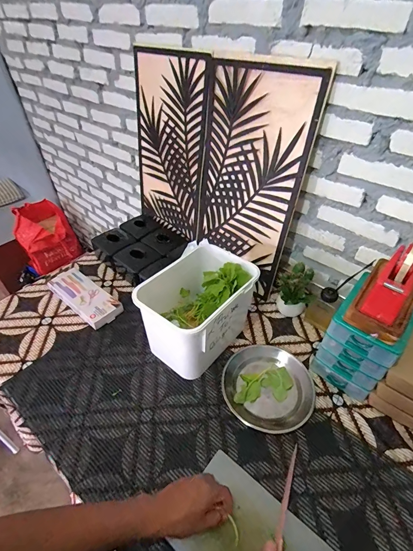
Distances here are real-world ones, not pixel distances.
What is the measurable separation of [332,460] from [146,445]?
0.38 meters

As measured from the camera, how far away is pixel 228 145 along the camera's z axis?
2.483ft

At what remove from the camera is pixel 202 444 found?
60.1 cm

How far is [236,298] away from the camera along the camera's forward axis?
657 mm

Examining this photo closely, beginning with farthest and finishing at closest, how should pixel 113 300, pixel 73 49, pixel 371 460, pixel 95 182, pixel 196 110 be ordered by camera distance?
pixel 95 182, pixel 73 49, pixel 113 300, pixel 196 110, pixel 371 460

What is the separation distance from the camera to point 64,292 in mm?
903

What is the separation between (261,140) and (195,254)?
0.32 meters

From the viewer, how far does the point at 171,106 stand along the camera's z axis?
83.7cm

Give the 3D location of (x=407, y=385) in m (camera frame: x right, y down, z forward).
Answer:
(0.395, 0.215, 0.569)

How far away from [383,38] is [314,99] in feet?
0.44

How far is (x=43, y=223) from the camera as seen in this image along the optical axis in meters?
1.79

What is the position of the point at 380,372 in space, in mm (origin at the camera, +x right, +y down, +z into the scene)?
(359, 199, 596)

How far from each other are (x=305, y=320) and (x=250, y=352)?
0.738 feet

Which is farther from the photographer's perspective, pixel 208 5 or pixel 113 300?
pixel 113 300

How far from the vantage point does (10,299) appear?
34.35 inches

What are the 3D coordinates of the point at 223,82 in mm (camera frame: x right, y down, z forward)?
(42, -465, 697)

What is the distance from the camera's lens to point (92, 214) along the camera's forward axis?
65.96 inches

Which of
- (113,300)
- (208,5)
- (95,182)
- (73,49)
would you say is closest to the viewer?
(208,5)

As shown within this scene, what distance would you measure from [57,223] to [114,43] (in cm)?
116.6

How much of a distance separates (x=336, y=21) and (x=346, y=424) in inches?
31.21

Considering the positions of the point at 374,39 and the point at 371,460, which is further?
the point at 371,460

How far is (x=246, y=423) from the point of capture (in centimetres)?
63.5
